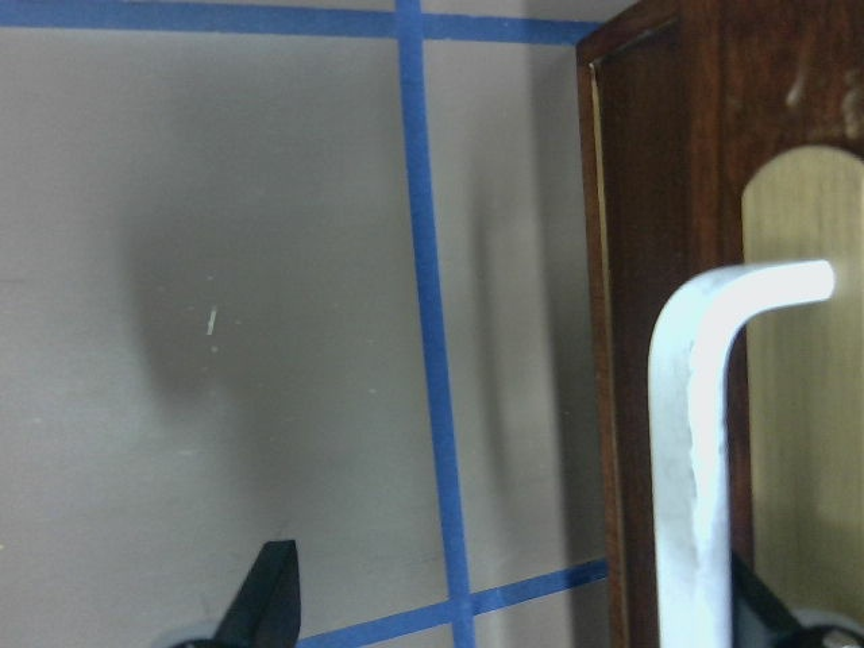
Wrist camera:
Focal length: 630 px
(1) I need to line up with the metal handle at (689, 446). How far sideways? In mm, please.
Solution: 40 mm to the right
